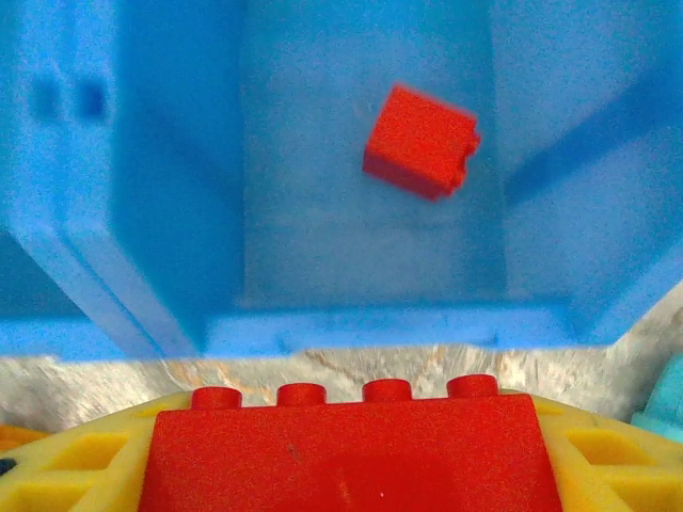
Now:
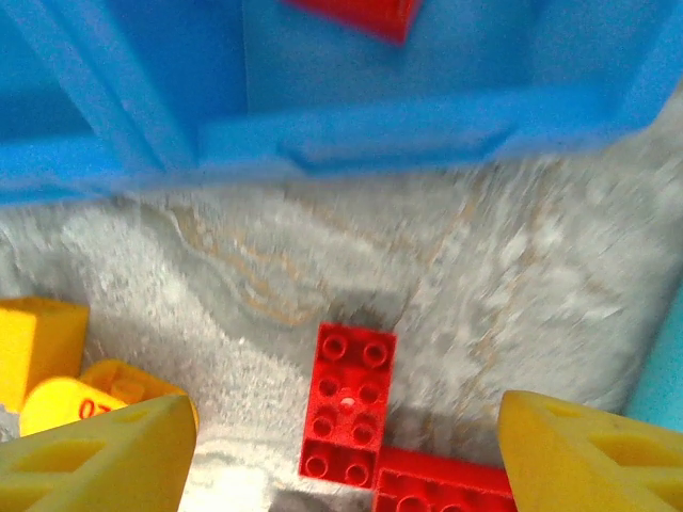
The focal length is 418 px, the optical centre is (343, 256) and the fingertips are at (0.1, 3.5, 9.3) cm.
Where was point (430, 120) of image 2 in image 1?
[421, 323]
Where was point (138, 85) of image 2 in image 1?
[148, 300]
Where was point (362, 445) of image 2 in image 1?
out of view
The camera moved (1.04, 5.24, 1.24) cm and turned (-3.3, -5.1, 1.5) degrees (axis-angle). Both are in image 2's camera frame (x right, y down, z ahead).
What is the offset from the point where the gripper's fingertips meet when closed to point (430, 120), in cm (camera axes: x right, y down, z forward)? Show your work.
Match in image 1: (421, 323)
Lens distortion: small
Corrected for the turn = (421, 323) rotated by (3.3, 5.1, -1.5) degrees = (461, 297)
Parallax in y = 297 - 120 = 177 px
Pixels from centre = 297 - 256 = 41 px
Depth = (focal length · move down - pixels from centre · move ahead) / parallax = (418 · 5.24 - 41 · 1.24) / 177 = (2190.32 - 50.84) / 177 = 2139.48 / 177 = 12.1 cm
Right of the camera = (x - centre x) · depth / focal length = (430 - 343) · 12.1 / 418 = 2.5 cm
Down from the camera = (y - centre y) · depth / focal length = (120 - 256) · 12.1 / 418 = -3.9 cm
From the fingertips = (right, down, depth) - fingertips = (2.5, -3.9, 12.1) - (0.1, 3.5, 9.3) = (2.4, -7.4, 2.8) cm
Would the fingertips close on that exact spot? no
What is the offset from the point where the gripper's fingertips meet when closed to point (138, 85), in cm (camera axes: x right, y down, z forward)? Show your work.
Match in image 1: (148, 300)
Lens distortion: small
Corrected for the turn = (148, 300) rotated by (3.3, 5.1, -1.5) degrees = (193, 279)
Parallax in y = 279 - 85 = 194 px
Pixels from centre = 279 - 256 = 23 px
Depth = (focal length · move down - pixels from centre · move ahead) / parallax = (418 · 5.24 - 23 · 1.24) / 194 = (2190.32 - 28.52) / 194 = 2161.8 / 194 = 11.1 cm
Right of the camera = (x - centre x) · depth / focal length = (138 - 343) · 11.1 / 418 = -5.4 cm
Down from the camera = (y - centre y) · depth / focal length = (85 - 256) · 11.1 / 418 = -4.5 cm
From the fingertips = (right, down, depth) - fingertips = (-5.4, -4.5, 11.1) - (0.1, 3.5, 9.3) = (-5.5, -8.0, 1.8) cm
Would the fingertips close on that exact spot? no
